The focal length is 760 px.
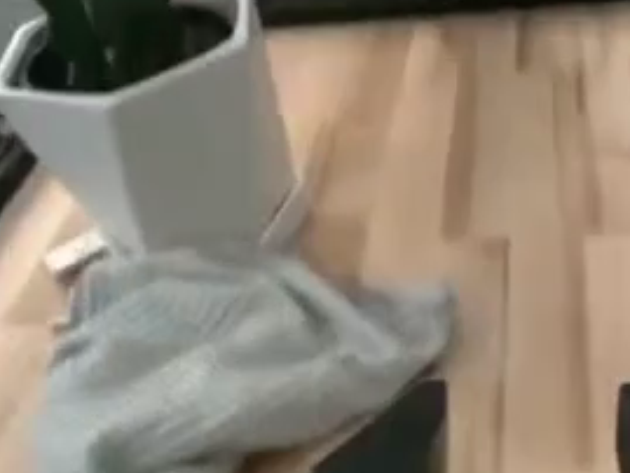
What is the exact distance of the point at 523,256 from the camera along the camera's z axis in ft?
1.44

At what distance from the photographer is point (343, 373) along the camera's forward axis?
0.37 m

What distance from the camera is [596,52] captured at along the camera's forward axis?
0.59 m

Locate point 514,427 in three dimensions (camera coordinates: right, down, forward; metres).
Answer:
(0.096, 0.093, 0.355)

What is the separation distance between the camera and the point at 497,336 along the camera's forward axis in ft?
1.31

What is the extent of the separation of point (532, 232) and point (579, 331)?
0.273ft

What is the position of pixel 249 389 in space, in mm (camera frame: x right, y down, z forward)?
(-29, 71, 358)

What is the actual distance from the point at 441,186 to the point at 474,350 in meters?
0.14

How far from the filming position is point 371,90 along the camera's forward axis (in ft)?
2.02

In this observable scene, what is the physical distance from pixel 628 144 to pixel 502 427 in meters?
0.24

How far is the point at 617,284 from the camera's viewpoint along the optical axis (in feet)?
1.33

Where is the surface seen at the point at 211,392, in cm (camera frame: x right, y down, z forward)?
(-4.6, 7.2, 35.9)

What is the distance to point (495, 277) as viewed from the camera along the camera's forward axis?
431 millimetres

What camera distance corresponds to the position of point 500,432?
35.5cm

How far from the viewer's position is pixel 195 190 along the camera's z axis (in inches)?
15.98
